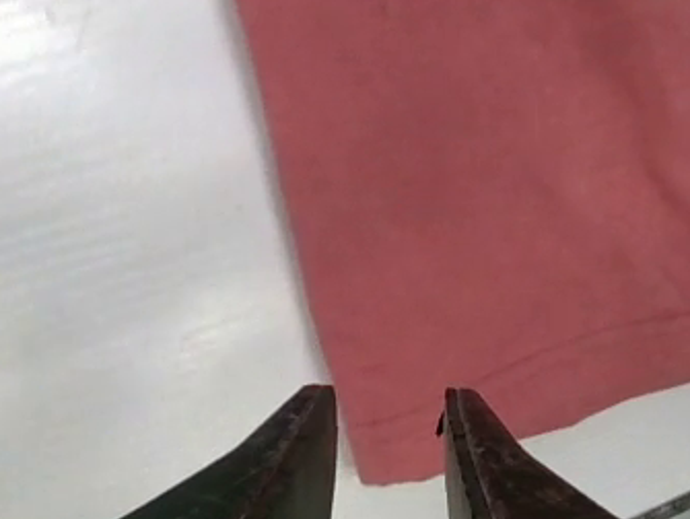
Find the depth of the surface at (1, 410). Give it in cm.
22.7cm.
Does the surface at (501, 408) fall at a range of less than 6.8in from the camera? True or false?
False.
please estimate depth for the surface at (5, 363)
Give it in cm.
22.4cm.
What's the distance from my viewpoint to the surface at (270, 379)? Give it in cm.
24.1cm.
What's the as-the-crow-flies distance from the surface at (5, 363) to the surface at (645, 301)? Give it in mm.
193mm.
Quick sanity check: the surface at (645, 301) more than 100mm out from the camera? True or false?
True.
